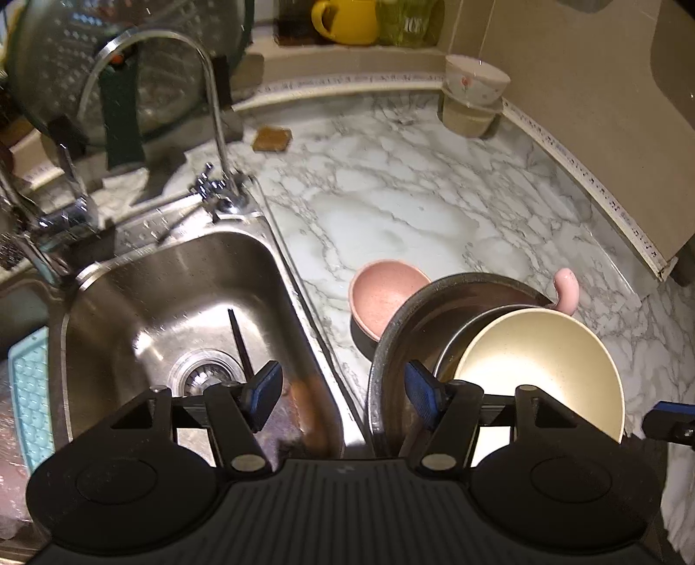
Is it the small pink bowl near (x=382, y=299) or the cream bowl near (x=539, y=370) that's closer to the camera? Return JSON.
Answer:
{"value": "cream bowl"}
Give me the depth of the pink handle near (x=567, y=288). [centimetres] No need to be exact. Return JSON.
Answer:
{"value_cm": 18}
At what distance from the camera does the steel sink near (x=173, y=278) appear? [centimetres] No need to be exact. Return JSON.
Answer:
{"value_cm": 38}
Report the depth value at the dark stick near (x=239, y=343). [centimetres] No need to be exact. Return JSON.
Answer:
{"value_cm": 43}
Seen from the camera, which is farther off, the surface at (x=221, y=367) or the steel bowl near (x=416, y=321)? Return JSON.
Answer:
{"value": "surface at (x=221, y=367)"}
